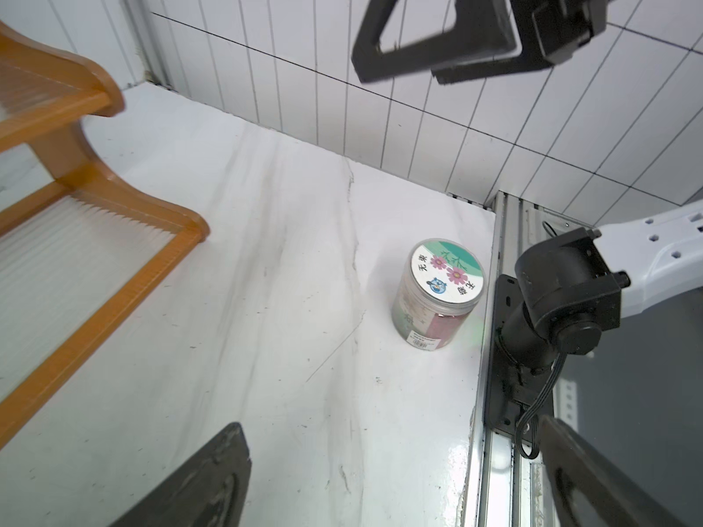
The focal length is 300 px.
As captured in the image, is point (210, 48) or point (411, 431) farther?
point (210, 48)

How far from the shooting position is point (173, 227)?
374 mm

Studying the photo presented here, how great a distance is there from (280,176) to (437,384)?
35.5 cm

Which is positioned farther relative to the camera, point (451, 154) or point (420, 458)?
point (451, 154)

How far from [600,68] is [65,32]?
2.640 ft

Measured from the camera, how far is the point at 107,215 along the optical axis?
1.263 feet

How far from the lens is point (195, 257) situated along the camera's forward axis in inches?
14.36

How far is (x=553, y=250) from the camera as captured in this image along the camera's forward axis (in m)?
0.24

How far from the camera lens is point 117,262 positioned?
1.146ft

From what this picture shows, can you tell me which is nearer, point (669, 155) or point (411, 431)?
point (411, 431)

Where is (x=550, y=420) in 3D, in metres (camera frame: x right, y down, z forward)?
(0.060, 0.044, 0.082)

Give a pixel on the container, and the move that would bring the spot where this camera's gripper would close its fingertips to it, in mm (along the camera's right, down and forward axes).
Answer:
(436, 297), offset (65, -22, 163)

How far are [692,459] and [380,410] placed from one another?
339mm

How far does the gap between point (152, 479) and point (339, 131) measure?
1.701 ft

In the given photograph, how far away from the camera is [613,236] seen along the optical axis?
219mm

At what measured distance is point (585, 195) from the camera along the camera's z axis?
0.47m

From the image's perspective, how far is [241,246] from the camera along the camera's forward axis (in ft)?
1.25

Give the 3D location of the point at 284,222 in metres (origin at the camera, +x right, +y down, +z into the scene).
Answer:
(-0.086, -0.051, 0.413)
